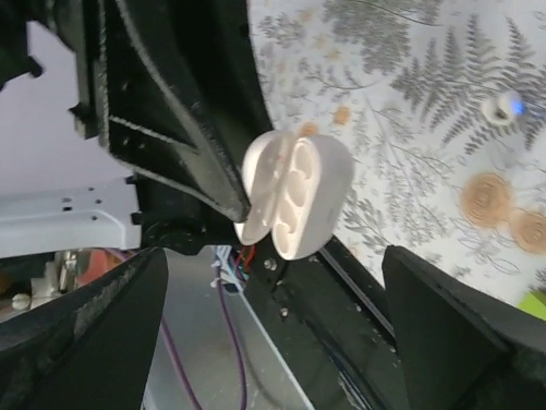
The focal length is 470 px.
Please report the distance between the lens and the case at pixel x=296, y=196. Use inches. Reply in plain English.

Seen from the camera, the case at pixel x=296, y=196 lies at a depth of 8.2 inches.

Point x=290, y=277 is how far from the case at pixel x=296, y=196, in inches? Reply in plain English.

The 3D distance between the case at pixel x=296, y=196 and point x=290, y=277 comes to 12.5 inches.

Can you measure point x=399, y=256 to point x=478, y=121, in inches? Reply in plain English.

A straight line from point x=399, y=256 to point x=478, y=121 would be 9.9 inches long.

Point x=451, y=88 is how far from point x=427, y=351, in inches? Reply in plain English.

The direct distance between point x=427, y=351 and point x=451, y=88 works out to 11.9 inches.

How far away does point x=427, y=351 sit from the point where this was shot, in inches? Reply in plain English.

Point x=427, y=351 appears at a camera distance of 4.2 inches.

